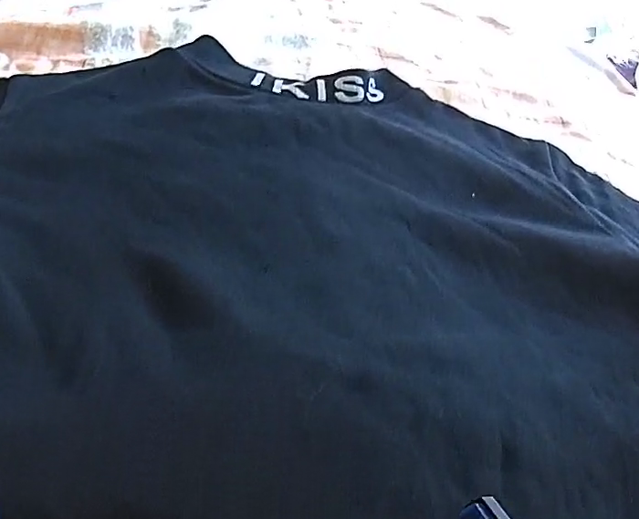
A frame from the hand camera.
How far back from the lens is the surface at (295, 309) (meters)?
Approximately 0.215m.
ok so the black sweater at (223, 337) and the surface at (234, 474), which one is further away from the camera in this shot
Farther: the black sweater at (223, 337)
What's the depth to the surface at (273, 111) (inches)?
Close to 12.7in.
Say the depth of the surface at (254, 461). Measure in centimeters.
That's 16.2cm.
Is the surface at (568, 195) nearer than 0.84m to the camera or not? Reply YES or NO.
YES
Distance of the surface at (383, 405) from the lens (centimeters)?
Roughly 19.2cm from the viewpoint.
